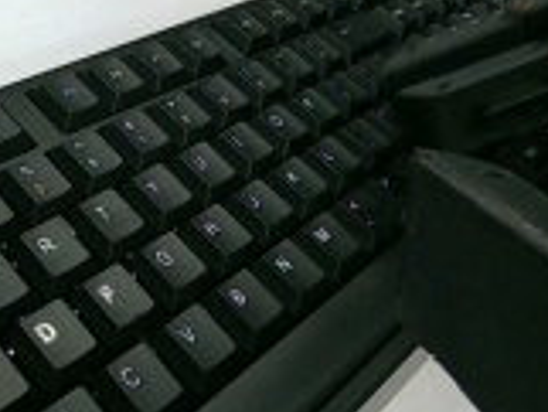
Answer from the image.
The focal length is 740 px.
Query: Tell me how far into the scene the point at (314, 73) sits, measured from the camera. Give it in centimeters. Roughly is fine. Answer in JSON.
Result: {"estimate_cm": 27}
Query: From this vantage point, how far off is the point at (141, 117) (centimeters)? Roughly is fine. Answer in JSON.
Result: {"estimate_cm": 21}
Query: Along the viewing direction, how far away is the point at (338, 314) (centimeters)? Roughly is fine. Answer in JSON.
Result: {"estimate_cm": 20}
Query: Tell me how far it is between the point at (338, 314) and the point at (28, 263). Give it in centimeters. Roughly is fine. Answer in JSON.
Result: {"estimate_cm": 8}
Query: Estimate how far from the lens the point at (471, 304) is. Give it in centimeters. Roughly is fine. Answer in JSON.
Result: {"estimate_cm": 9}
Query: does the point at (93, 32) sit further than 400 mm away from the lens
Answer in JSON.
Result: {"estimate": false}
